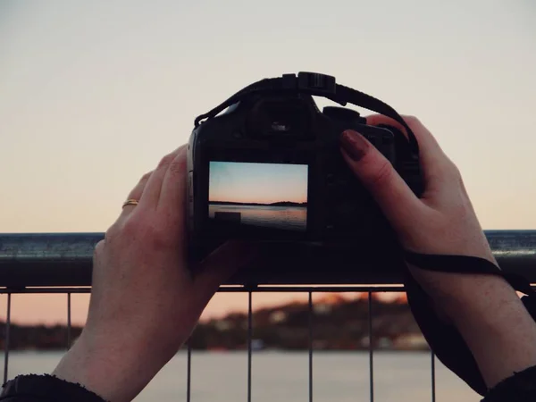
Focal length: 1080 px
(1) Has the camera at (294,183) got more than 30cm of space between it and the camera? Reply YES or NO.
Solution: YES
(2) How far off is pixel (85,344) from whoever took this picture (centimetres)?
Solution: It's 59.3cm away.
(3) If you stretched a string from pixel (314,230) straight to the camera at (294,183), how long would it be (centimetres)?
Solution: It's about 3.0cm.
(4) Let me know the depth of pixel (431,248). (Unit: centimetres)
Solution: It's roughly 60.7cm from the lens.
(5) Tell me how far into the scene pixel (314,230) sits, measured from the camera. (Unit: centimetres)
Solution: It's roughly 63.0cm from the lens.
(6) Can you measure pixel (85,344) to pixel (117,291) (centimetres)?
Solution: I'd say 3.4cm.
